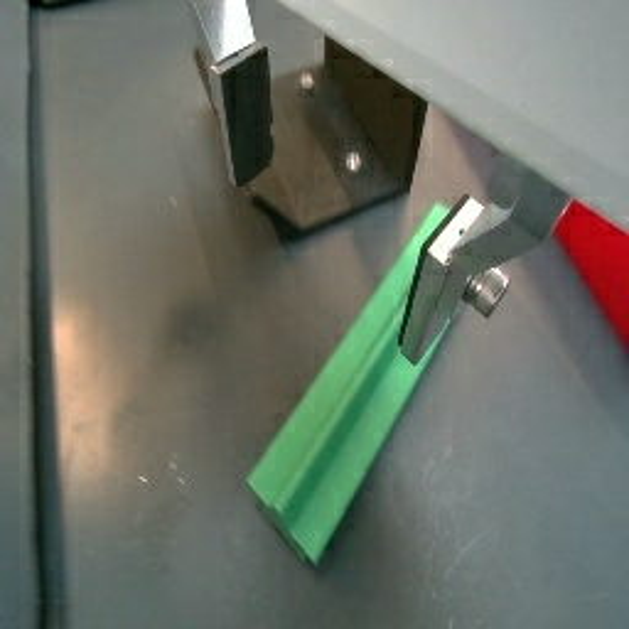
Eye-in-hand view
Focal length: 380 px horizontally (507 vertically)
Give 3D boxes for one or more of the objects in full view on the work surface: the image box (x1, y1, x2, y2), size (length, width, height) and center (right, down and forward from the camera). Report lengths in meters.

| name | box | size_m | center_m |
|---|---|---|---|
| green plastic bar | [248, 204, 447, 565] | [0.148, 0.035, 0.033] | [0.033, 0.015, 0.179] |

